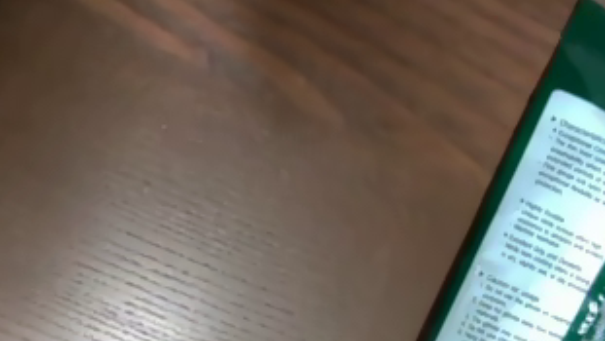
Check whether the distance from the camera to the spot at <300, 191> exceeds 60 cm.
No.
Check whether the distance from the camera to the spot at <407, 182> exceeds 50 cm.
No.
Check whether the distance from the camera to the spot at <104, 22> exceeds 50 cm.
No.
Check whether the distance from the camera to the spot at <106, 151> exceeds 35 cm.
No.
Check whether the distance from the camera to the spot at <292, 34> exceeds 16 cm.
Yes.
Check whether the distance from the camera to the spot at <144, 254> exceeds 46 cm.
No.
